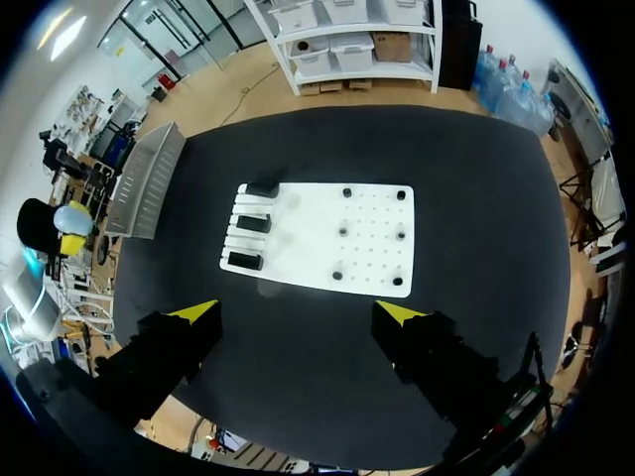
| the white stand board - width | 156 millimeters. |
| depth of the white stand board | 291 millimeters. |
